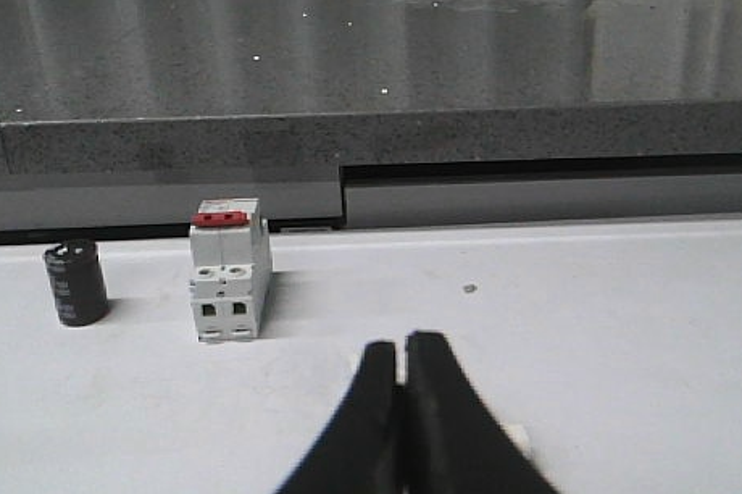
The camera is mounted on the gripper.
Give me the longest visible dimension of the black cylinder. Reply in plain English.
The physical length of the black cylinder comes to roughly 51 mm.

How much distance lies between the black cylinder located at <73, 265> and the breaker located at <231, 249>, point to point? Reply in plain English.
Straight-line distance, the black cylinder located at <73, 265> to the breaker located at <231, 249>: 95 mm.

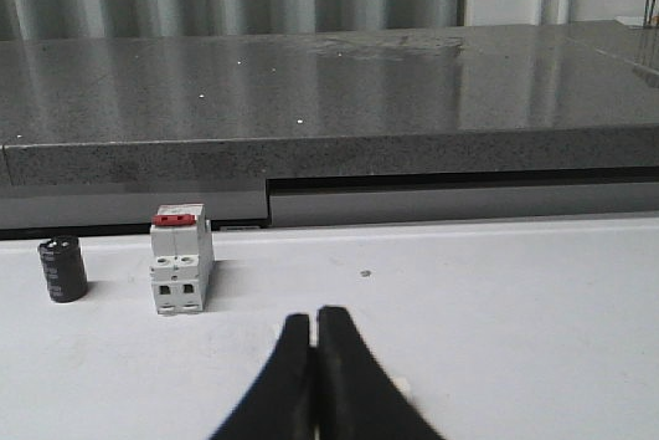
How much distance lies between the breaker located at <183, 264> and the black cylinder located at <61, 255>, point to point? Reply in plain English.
Straight-line distance, the breaker located at <183, 264> to the black cylinder located at <61, 255>: 97 mm.

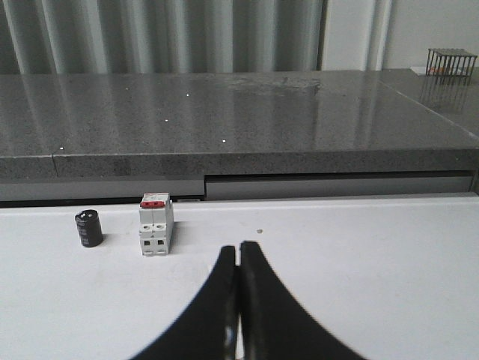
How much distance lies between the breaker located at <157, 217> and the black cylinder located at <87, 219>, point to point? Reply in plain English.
Straight-line distance, the breaker located at <157, 217> to the black cylinder located at <87, 219>: 97 mm.

